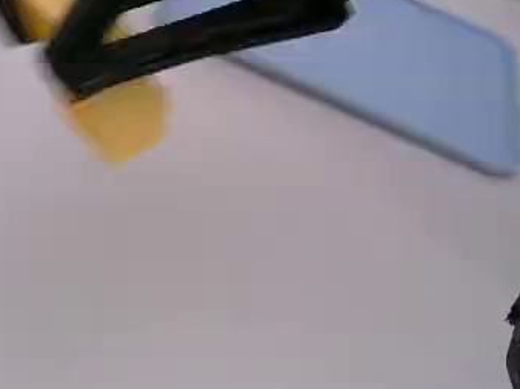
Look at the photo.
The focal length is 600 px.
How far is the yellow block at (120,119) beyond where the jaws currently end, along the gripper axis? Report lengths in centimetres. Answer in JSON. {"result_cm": 8.4}
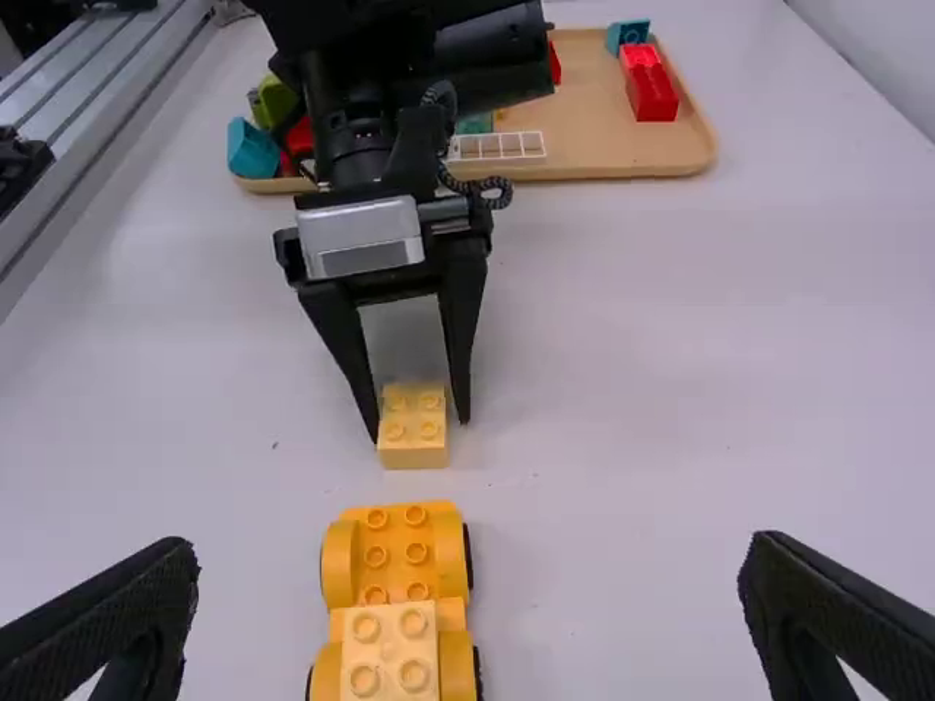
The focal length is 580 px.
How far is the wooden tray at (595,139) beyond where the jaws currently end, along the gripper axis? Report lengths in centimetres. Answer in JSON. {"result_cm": 42.8}
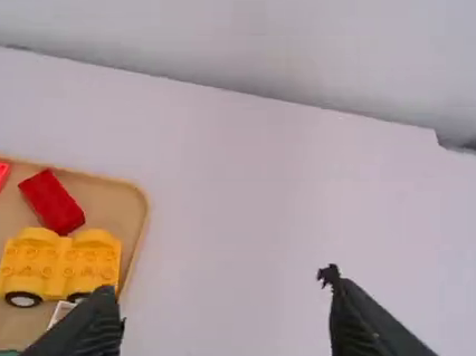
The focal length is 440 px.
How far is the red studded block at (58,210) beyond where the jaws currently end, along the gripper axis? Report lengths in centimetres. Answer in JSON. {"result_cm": 25.5}
